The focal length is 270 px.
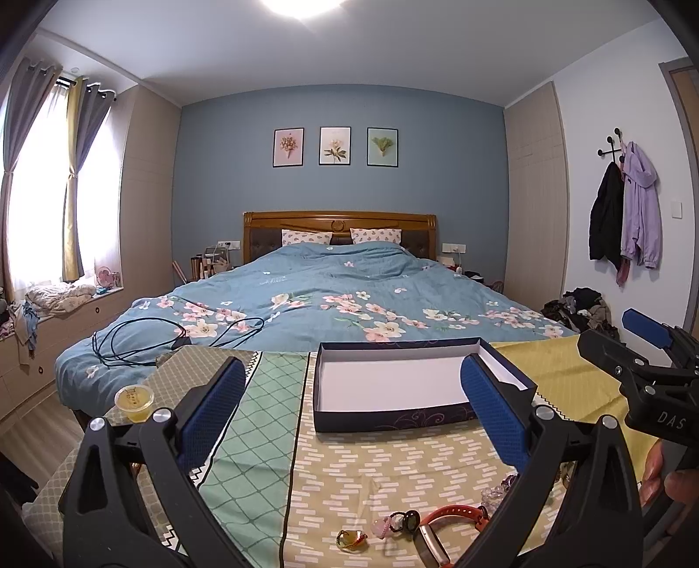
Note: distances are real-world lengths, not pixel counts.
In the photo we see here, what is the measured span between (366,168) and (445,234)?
3.299 feet

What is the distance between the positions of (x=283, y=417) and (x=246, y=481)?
0.111m

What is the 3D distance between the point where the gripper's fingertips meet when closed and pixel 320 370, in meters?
0.302

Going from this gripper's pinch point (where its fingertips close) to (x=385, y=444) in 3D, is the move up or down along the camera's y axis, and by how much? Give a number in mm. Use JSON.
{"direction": "down", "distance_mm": 143}

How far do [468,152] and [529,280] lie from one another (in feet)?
4.649

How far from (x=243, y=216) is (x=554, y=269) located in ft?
9.553

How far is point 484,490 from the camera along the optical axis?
173 mm

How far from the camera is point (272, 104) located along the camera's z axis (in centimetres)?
224.1

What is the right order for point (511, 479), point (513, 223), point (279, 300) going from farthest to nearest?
point (513, 223), point (279, 300), point (511, 479)

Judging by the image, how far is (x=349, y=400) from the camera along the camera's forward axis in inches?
13.28

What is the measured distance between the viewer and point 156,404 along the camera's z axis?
26.0 centimetres

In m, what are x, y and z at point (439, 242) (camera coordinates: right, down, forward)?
(0.860, -0.385, 2.549)

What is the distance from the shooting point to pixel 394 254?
6.882 ft

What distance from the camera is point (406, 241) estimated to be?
2399mm

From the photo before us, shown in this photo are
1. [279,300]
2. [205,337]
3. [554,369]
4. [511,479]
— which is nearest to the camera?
[511,479]

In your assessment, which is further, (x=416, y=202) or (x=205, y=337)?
(x=416, y=202)

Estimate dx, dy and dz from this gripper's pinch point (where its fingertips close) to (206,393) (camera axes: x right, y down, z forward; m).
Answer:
(-0.049, 0.003, -0.055)

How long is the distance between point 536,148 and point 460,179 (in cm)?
87.8

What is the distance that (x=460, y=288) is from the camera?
136.1 centimetres

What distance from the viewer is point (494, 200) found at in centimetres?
246.7

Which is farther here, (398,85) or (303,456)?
(398,85)

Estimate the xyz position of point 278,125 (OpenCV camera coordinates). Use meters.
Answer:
(-0.743, -1.561, 2.290)

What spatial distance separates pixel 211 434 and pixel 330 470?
19.7 cm

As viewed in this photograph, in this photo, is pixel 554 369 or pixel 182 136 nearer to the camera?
pixel 554 369

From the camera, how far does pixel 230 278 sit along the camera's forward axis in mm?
1408

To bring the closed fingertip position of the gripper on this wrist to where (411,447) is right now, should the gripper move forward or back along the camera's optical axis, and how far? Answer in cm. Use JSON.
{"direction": "forward", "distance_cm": 11.7}

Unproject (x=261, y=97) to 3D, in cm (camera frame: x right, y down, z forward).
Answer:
(-95.2, -193.0, 221.6)
